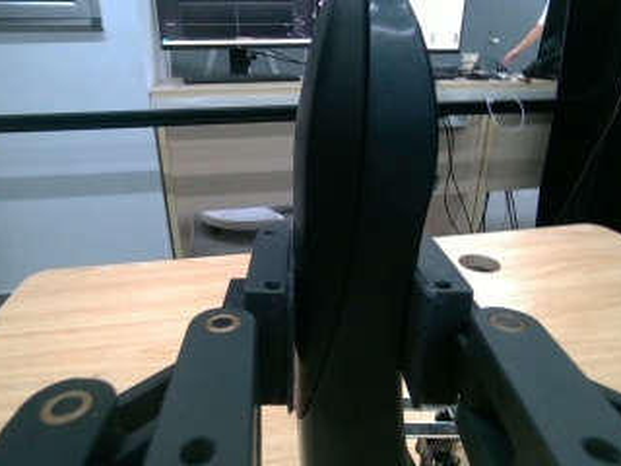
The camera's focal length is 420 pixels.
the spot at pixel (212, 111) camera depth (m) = 1.1
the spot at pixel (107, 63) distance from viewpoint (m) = 1.2
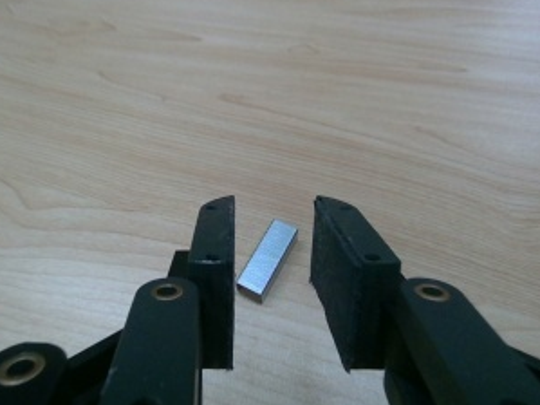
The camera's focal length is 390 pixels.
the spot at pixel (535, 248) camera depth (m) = 0.2
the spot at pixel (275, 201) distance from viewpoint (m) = 0.2
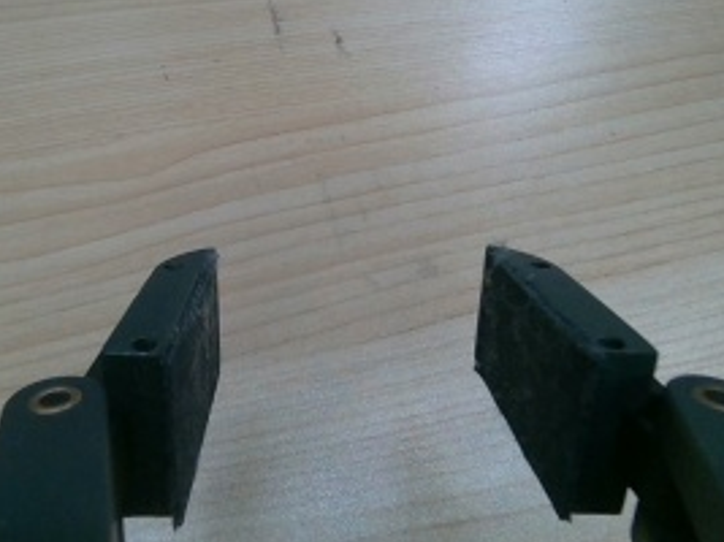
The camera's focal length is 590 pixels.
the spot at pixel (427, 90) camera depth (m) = 0.2
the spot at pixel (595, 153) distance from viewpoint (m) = 0.2
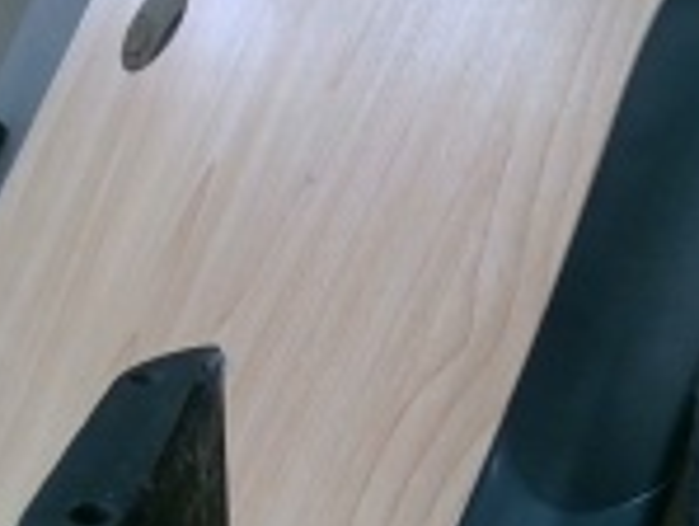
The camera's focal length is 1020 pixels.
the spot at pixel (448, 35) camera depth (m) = 0.3
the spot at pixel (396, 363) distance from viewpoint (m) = 0.3
